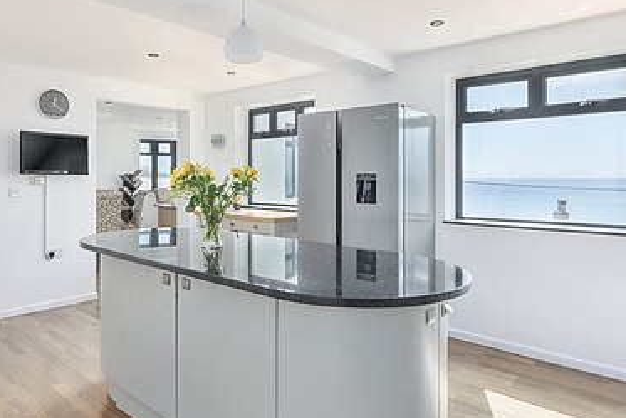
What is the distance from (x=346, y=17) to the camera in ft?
10.7

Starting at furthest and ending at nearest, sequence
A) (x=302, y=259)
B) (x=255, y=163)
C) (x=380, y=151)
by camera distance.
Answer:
1. (x=255, y=163)
2. (x=380, y=151)
3. (x=302, y=259)

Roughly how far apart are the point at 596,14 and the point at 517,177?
1.33 meters

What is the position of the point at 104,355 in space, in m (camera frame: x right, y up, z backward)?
(-1.28, -0.88, -2.73)

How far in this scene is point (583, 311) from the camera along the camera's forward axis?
363 centimetres

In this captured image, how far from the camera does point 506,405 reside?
3.02m

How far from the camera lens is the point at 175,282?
7.34ft

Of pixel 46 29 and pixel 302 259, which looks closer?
pixel 302 259

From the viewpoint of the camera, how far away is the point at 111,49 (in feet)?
12.5

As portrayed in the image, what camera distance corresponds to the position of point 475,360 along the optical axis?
374cm

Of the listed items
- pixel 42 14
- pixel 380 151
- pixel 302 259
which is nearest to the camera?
pixel 302 259

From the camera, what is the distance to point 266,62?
4.56 m

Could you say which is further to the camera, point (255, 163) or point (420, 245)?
point (255, 163)

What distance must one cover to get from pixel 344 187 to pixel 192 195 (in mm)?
1689

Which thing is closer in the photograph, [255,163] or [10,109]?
[10,109]

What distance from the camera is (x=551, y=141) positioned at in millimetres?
3930

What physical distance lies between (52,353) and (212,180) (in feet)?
6.76

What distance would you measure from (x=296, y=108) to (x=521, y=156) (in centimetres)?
257

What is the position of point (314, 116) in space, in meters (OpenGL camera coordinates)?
(-0.01, 0.86, -4.15)

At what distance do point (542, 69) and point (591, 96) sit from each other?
405mm

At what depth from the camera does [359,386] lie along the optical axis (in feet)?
5.61

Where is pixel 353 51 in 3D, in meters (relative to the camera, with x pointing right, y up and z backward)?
(0.32, 1.34, -3.82)

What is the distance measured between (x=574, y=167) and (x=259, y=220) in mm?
2848
